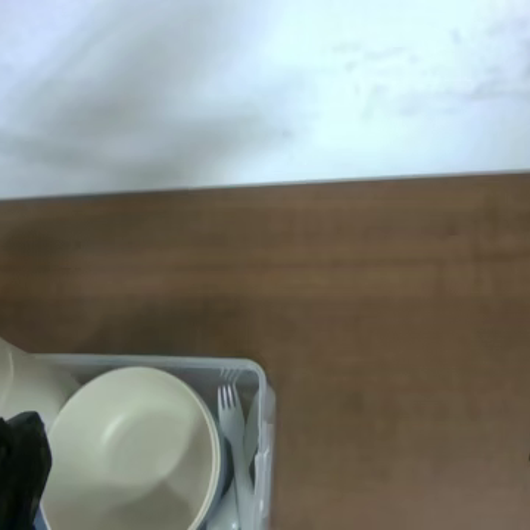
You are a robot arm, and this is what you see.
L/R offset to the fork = Left: 5.4 centimetres.
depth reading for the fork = 50.4 centimetres.
